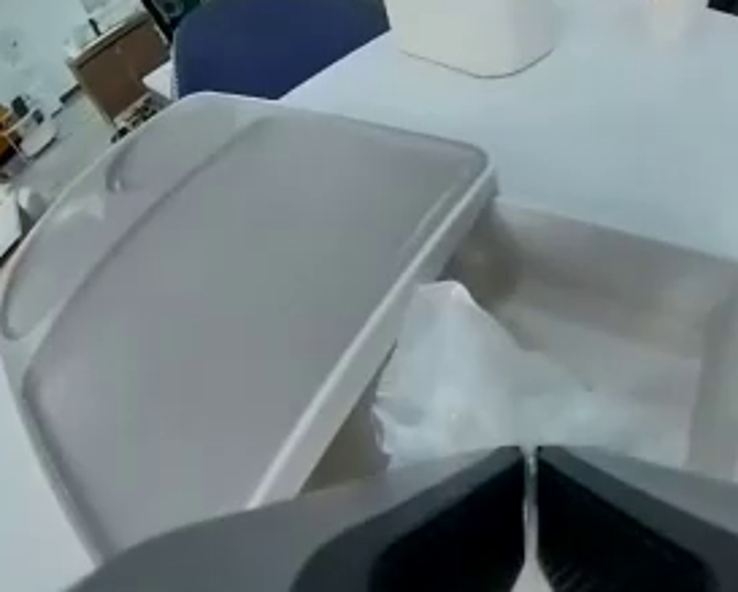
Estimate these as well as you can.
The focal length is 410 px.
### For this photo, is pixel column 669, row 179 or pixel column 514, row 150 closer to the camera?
Between pixel column 669, row 179 and pixel column 514, row 150, the one that comes first in depth is pixel column 669, row 179.

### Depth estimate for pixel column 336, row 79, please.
The camera is separated from pixel column 336, row 79 by 396 mm.

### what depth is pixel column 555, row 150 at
The camera's distance to pixel column 555, row 150 comes out to 249 mm.

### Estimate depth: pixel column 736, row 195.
The estimated depth of pixel column 736, row 195 from the camera is 180 mm.

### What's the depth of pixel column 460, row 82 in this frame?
The depth of pixel column 460, row 82 is 328 mm.

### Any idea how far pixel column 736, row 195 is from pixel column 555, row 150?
Straight-line distance, pixel column 736, row 195 to pixel column 555, row 150: 129 mm.

